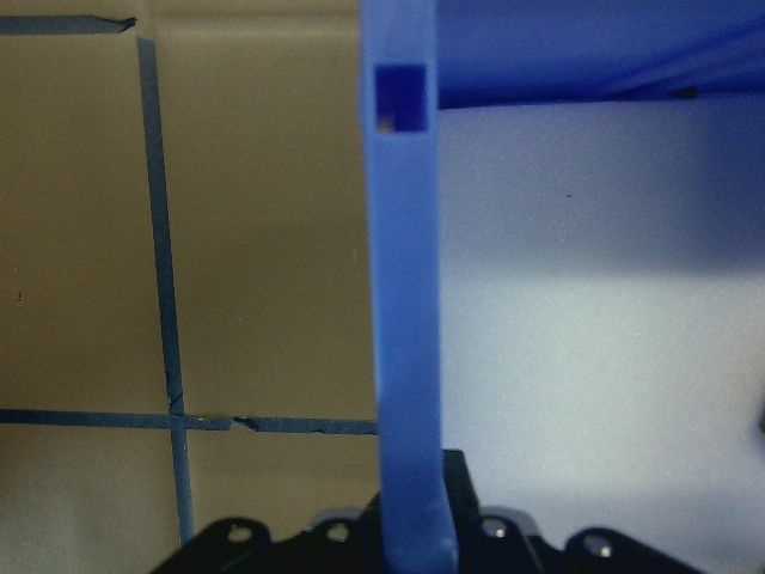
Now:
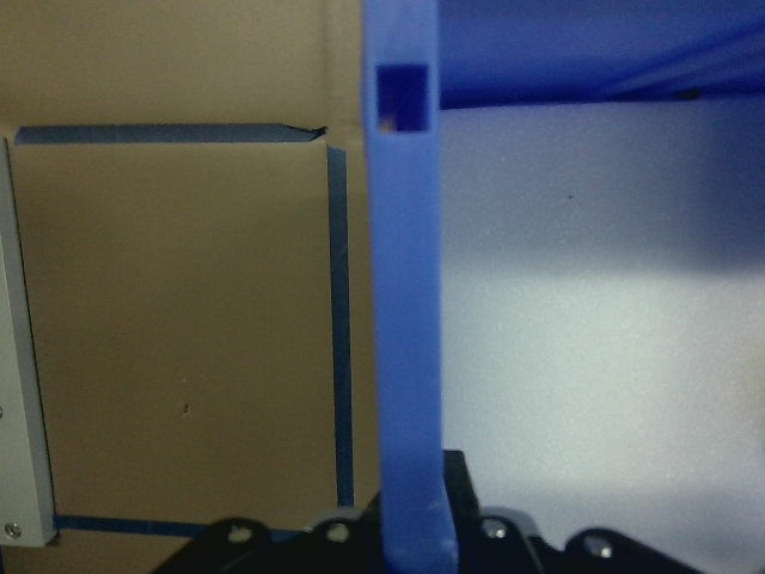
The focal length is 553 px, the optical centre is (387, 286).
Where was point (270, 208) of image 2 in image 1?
[90, 98]
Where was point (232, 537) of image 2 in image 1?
on the gripper
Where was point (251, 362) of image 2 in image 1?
[80, 251]
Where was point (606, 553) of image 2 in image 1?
on the gripper
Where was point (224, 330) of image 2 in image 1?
[52, 219]
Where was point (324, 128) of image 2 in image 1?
[133, 19]
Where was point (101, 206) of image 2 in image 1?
out of view
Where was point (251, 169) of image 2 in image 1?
[69, 60]
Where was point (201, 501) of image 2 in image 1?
[42, 389]
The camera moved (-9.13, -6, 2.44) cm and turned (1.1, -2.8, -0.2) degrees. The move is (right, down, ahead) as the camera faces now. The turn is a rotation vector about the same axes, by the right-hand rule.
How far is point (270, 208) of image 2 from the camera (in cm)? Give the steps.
In image 1: (90, 98)
Lens distortion: small
Corrected for the turn = (90, 98) rotated by (-1.1, 2.8, 0.2) degrees = (126, 113)
Disparity in x = 126 - 270 = -144 px
Pixels from centre = 126 - 387 = -261 px
Depth = (focal length * move right - pixels from centre * move ahead) / disparity = (553 * (-9.13) - (-261) * 2.44) / (-144) = (-5048.89 - (-636.84)) / (-144) = -4412.05 / (-144) = 30.6 cm
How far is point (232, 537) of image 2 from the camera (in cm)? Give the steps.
In image 1: it moves with the camera, so can't triangulate
Estimated depth ~ 10.6 cm
